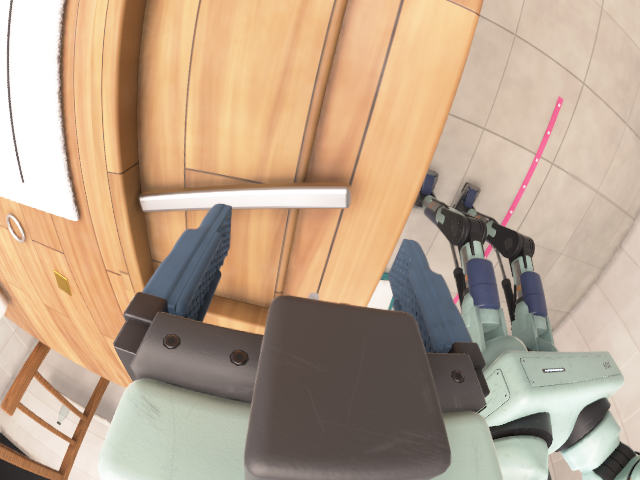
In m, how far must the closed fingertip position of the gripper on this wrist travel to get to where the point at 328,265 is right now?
0.194

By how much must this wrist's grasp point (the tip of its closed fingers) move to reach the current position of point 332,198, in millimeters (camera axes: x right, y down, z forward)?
(14, -40, 106)

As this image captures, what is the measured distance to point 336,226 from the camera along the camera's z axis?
316mm

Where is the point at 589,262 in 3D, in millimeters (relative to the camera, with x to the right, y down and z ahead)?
(1627, 136, 1180)

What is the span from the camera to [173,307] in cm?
8.3

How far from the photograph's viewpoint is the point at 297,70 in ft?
0.706

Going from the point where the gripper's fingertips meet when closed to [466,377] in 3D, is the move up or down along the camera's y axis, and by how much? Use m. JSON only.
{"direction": "down", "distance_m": 0.039}

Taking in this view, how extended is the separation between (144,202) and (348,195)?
0.741 ft

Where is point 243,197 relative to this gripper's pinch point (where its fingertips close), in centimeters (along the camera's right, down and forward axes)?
(-7.2, -4.3, 11.2)

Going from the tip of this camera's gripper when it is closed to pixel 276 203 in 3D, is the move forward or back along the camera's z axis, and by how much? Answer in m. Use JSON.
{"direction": "forward", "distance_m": 0.113}

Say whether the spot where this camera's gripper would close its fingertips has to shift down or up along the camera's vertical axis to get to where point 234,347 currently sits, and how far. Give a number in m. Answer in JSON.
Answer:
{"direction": "down", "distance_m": 0.025}

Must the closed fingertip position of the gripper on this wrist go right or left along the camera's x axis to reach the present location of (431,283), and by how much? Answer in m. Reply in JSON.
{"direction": "right", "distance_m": 0.053}

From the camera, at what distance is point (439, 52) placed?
0.203 meters

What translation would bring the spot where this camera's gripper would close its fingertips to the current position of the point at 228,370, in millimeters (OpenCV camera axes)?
(-19, 29, -98)

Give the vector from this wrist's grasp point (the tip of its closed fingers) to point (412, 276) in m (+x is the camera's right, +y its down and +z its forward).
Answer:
(0.046, 0.016, -0.029)

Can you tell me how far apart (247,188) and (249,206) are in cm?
1.8

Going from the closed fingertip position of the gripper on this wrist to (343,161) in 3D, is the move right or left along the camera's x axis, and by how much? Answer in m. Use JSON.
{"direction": "right", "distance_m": 0.026}

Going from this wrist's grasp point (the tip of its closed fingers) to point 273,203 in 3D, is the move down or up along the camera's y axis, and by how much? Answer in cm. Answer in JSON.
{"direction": "up", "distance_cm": 3.7}

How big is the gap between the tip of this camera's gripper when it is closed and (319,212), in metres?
0.153
